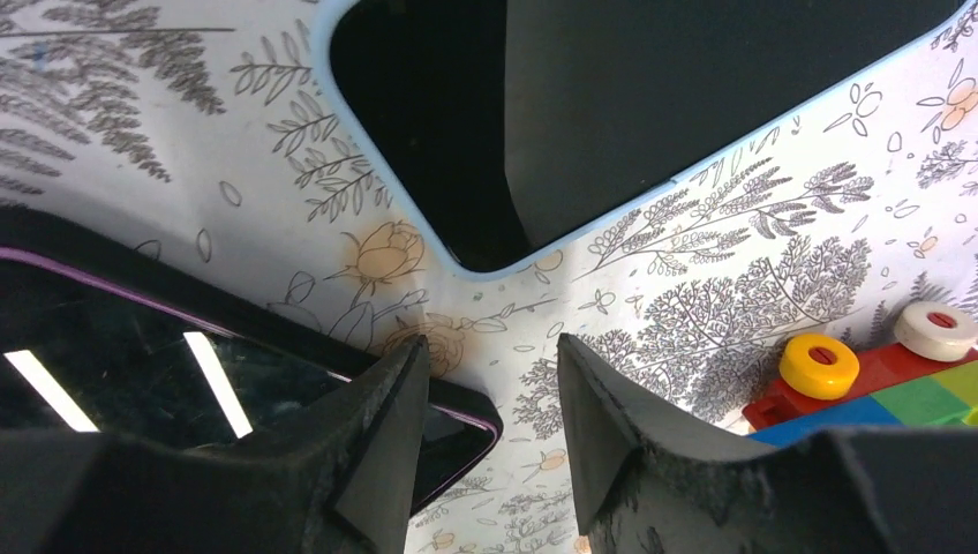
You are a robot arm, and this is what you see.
1. Compute the distance between the fingertips and the black phone at (137, 362).
approximately 9.0 centimeters
